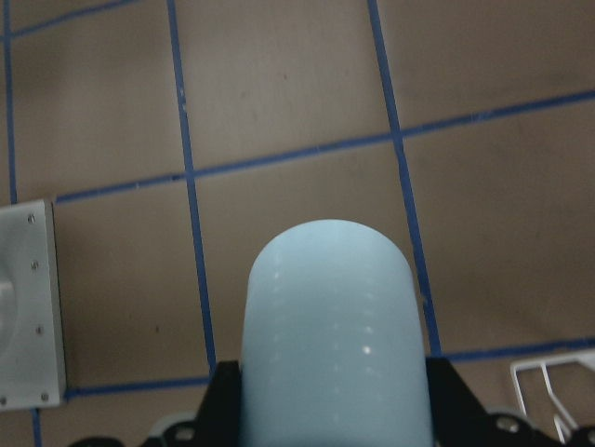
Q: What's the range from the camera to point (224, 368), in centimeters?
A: Approximately 14.7 centimeters
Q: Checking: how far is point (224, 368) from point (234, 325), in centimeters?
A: Approximately 33.9 centimeters
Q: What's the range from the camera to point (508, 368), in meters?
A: Approximately 0.414 meters
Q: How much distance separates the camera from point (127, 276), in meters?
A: Approximately 0.512 meters
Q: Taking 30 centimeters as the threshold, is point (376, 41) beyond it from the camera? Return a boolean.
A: True
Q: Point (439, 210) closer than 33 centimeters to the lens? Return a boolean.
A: False
